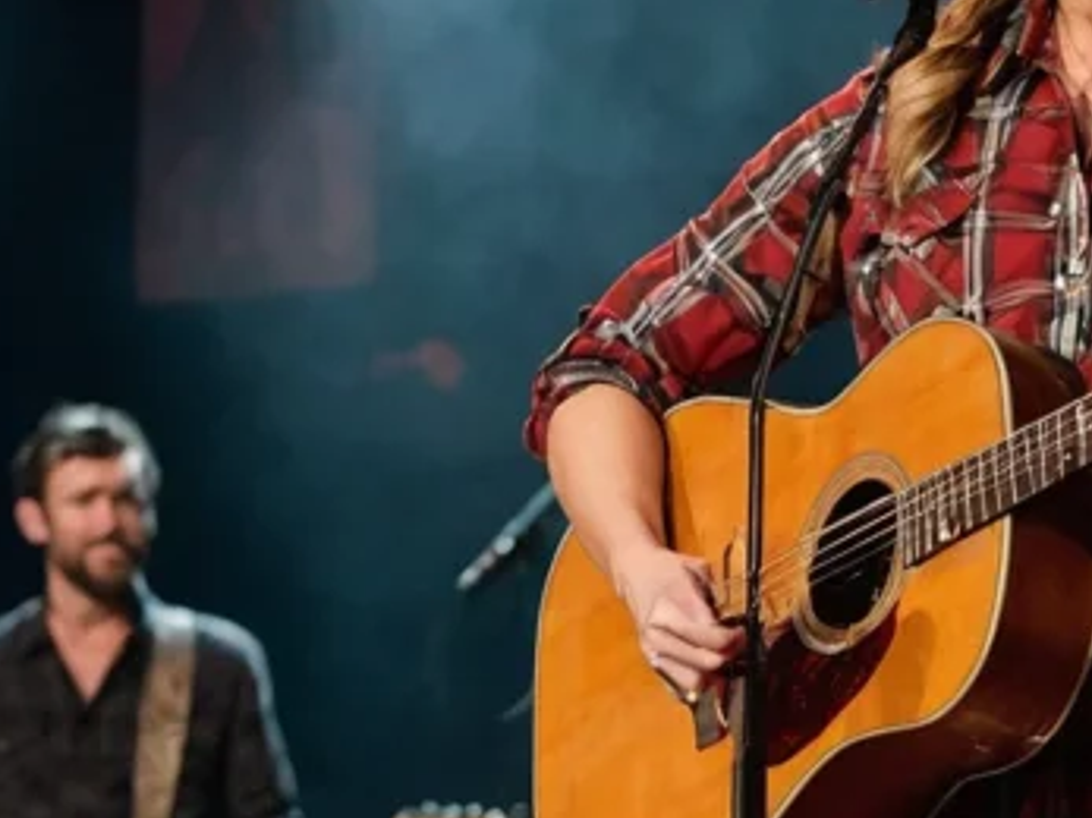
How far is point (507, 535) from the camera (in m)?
6.488
